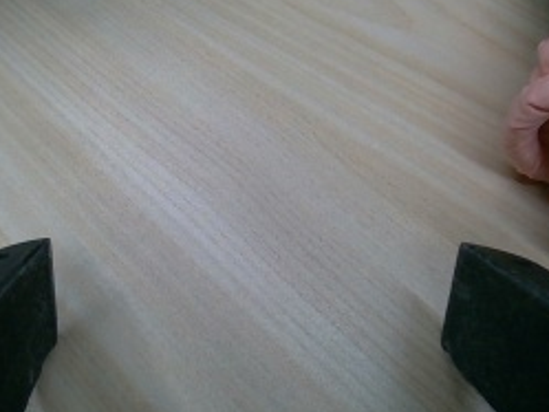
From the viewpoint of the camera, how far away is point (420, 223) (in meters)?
0.12

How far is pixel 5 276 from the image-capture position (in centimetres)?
6.2

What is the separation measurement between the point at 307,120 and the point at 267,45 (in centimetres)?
3.1

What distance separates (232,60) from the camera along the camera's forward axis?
0.474ft

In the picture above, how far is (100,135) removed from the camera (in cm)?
12.4

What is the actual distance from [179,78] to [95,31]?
0.108 ft

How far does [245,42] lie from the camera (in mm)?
149

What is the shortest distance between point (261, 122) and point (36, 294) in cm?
8.0

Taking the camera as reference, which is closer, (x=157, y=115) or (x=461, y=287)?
(x=461, y=287)

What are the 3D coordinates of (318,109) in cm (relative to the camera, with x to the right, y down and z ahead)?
(1.2, -2.7, 13.8)

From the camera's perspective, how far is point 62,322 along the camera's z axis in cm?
9.7

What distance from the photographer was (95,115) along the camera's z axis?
12.7 centimetres

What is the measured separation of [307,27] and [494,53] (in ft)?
0.19

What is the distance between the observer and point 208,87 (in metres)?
0.14

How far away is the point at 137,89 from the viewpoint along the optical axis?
134 millimetres

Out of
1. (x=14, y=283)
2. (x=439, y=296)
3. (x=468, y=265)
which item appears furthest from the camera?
(x=439, y=296)

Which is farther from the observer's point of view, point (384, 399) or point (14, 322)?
point (384, 399)

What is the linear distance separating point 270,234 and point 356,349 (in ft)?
0.10

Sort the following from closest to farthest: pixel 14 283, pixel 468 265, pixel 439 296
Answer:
pixel 14 283
pixel 468 265
pixel 439 296

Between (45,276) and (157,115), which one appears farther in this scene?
(157,115)

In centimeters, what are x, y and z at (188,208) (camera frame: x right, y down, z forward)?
(-2.1, 0.1, 11.6)

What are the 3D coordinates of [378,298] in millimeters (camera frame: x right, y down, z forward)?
(23, 21, 111)

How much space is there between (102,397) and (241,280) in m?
0.04
